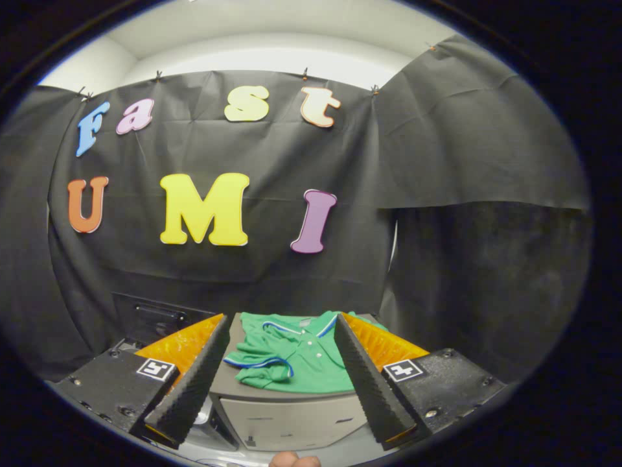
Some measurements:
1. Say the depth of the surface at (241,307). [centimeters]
80.0 cm
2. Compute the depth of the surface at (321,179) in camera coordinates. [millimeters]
813 mm
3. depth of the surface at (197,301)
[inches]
29.5 in
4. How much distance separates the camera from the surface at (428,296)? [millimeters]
614 mm
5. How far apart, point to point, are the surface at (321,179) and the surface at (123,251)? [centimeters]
95.6 cm
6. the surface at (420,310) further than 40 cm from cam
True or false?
True
